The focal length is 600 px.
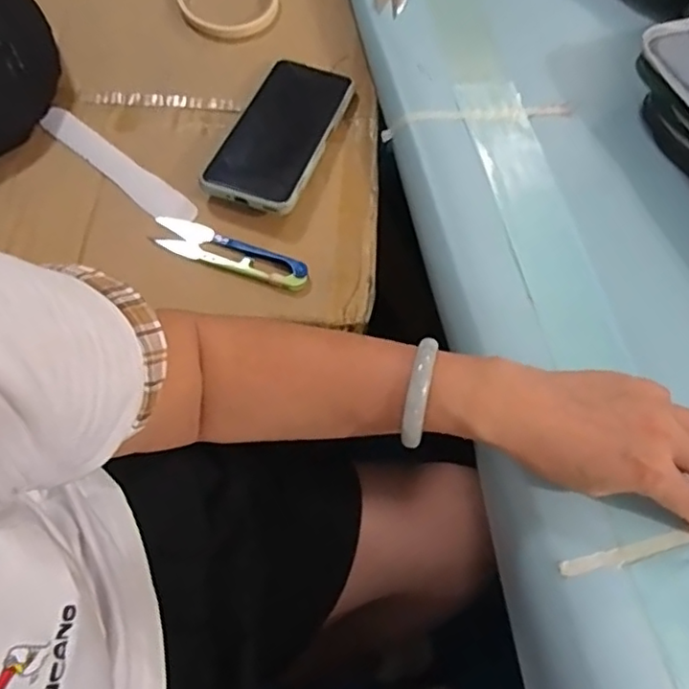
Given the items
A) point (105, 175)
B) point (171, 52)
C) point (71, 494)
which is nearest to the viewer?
point (71, 494)

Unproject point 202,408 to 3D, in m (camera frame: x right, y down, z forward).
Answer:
(-0.084, 0.038, 0.366)

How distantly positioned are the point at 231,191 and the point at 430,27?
23.9 cm

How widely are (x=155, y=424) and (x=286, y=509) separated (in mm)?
175

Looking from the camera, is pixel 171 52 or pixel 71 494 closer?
pixel 71 494

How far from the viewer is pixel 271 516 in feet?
1.64

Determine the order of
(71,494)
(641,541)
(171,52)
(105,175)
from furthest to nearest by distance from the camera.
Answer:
1. (171,52)
2. (105,175)
3. (71,494)
4. (641,541)

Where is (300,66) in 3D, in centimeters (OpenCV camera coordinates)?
(-3.7, -24.3, 52.7)

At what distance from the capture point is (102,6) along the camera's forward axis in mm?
564

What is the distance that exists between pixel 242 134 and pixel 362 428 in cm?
26.4

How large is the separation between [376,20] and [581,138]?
20.5cm

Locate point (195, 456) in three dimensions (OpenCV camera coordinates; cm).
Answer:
(-11.8, 8.9, 49.0)

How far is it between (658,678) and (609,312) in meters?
0.25

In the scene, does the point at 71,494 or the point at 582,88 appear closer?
the point at 71,494

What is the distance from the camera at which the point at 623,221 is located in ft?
1.53

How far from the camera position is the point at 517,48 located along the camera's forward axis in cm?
52.1

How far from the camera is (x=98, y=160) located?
0.49 meters

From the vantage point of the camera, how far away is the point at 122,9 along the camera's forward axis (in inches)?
22.12

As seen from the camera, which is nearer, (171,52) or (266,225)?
(266,225)

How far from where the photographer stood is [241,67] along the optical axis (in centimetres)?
53.8

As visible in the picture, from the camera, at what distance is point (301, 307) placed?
44.0cm

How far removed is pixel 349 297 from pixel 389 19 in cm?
26.1

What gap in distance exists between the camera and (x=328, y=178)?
491mm
